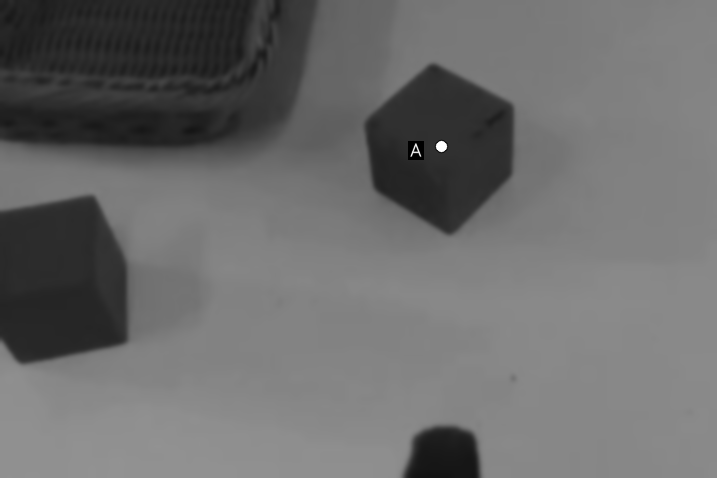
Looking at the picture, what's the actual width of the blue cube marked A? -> 7.1 cm
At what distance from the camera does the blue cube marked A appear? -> 46.7 cm
